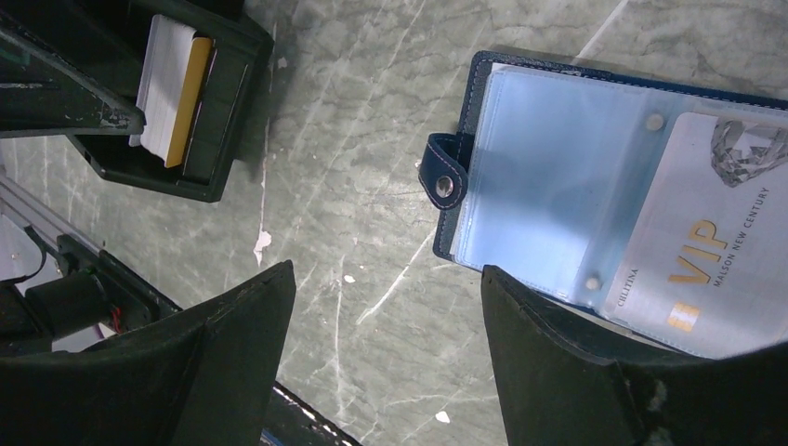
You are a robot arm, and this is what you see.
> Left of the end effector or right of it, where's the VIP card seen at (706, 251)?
right
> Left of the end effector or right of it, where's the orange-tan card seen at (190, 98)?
left
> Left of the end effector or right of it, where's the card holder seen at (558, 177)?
right
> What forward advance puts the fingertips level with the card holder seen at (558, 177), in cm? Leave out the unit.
4.3
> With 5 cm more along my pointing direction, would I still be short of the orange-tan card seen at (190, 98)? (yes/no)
Yes.
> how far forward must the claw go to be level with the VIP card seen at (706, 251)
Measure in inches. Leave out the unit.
0.2
